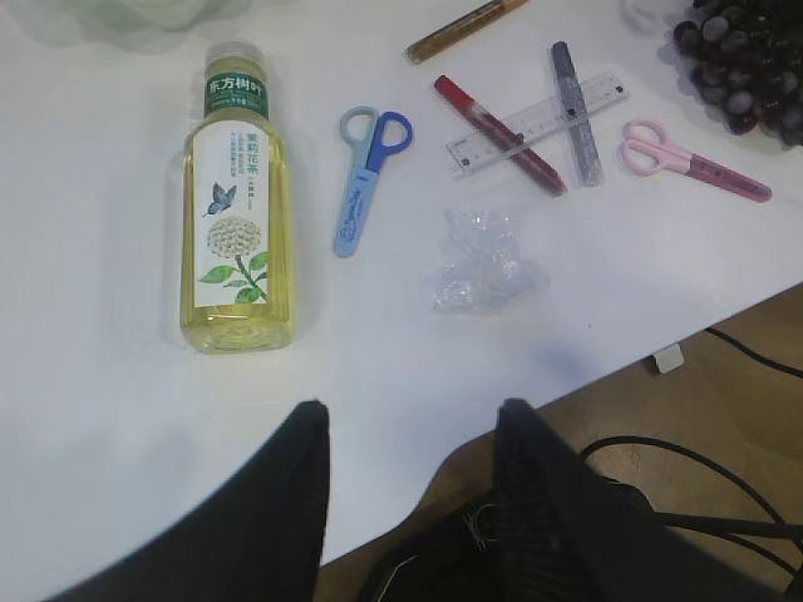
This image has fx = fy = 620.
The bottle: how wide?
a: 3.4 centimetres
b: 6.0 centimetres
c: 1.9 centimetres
b: 6.0 centimetres
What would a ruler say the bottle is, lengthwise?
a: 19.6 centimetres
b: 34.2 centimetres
a: 19.6 centimetres
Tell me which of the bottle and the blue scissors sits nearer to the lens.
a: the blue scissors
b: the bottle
b: the bottle
